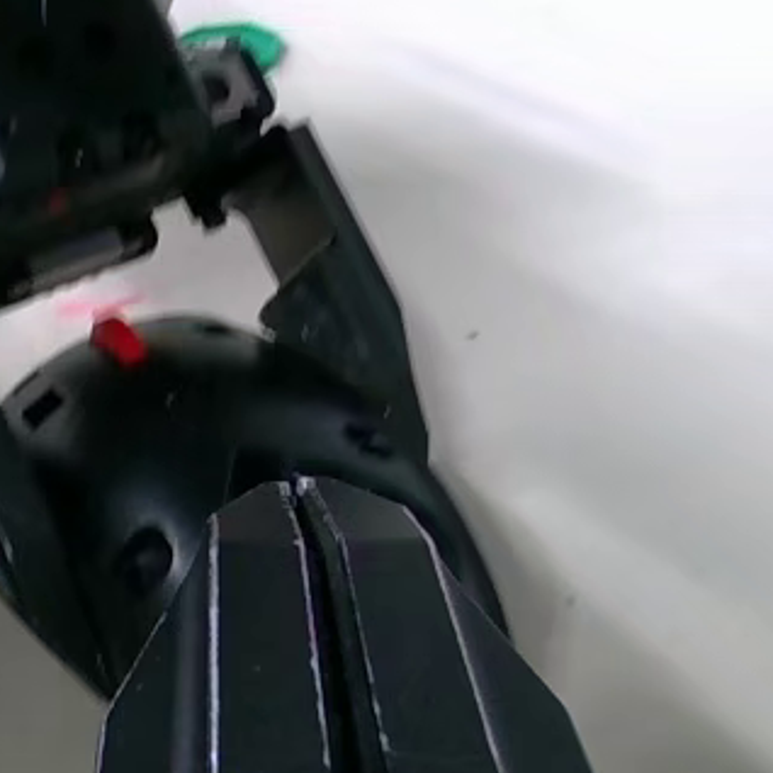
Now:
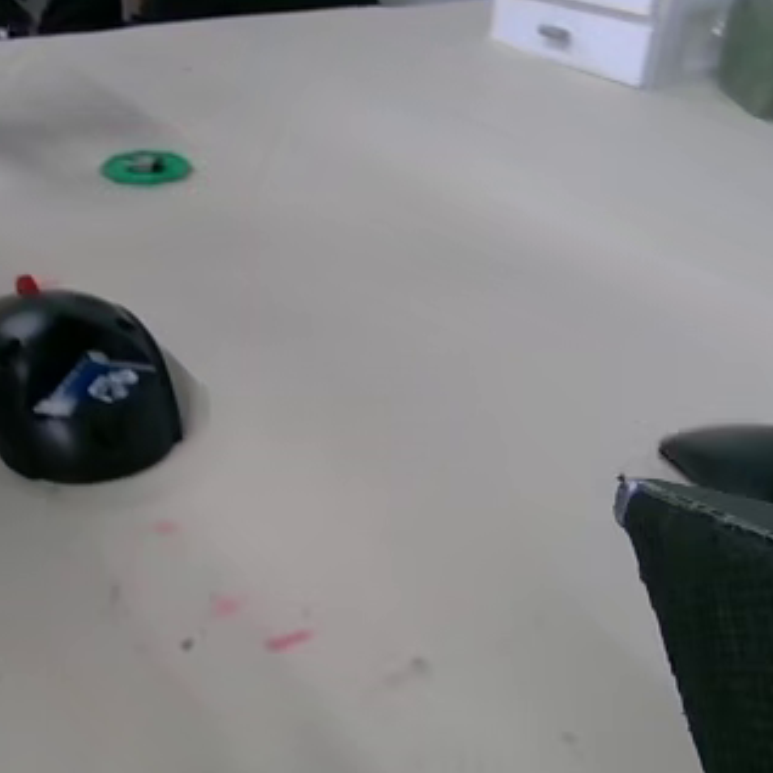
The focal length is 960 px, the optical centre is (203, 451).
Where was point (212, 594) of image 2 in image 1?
out of view
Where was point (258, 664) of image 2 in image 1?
out of view
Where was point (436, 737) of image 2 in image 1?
out of view
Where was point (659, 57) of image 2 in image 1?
out of view
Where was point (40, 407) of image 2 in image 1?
hidden
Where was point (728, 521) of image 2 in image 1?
on the gripper
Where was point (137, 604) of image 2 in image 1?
out of view
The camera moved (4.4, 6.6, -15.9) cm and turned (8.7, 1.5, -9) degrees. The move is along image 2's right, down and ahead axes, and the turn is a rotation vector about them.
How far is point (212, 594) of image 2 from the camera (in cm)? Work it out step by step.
In image 1: out of view, so can't triangulate
Estimated depth ≈ 24.5 cm
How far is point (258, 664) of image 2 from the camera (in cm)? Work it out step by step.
In image 1: out of view, so can't triangulate
Estimated depth ≈ 22.4 cm
